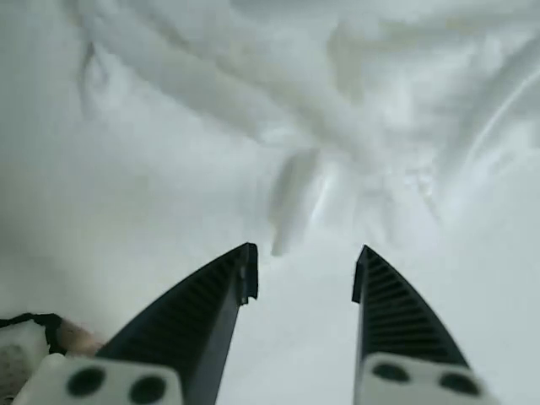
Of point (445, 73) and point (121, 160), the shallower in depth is point (445, 73).
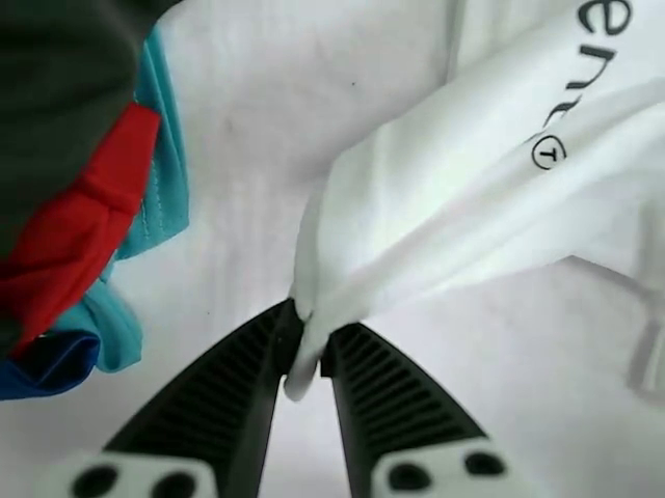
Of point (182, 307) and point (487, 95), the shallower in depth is point (487, 95).
